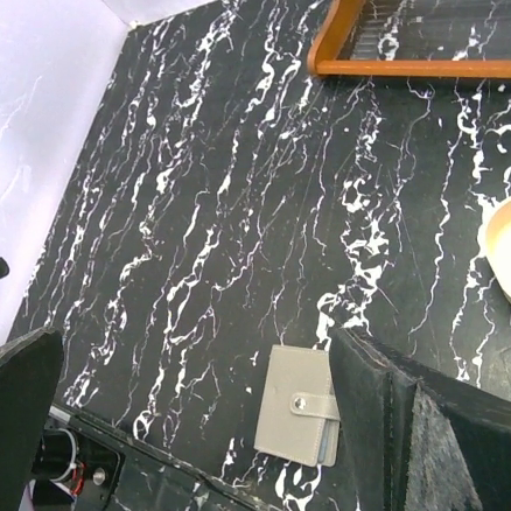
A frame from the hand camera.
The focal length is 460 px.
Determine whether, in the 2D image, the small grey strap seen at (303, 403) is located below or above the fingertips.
below
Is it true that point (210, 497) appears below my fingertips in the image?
yes
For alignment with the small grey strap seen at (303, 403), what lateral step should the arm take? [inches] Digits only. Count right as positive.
3.4
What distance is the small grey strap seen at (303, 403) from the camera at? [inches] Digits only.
16.8
